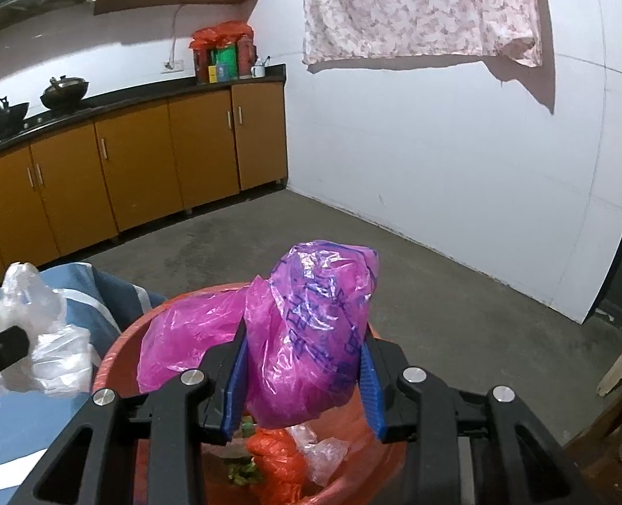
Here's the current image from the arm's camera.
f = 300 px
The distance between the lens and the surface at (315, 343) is 9.5 centimeters.
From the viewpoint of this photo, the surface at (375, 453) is 17.5 centimeters away.
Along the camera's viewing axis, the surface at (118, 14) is 123.0 centimeters out.
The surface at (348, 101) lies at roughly 138.7 centimeters from the camera.
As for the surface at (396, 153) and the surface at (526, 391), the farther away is the surface at (396, 153).
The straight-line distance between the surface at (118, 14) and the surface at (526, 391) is 279.9 centimeters.
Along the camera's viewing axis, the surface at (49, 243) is 117.1 centimeters out.
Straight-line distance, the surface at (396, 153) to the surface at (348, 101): 37.9 centimeters.
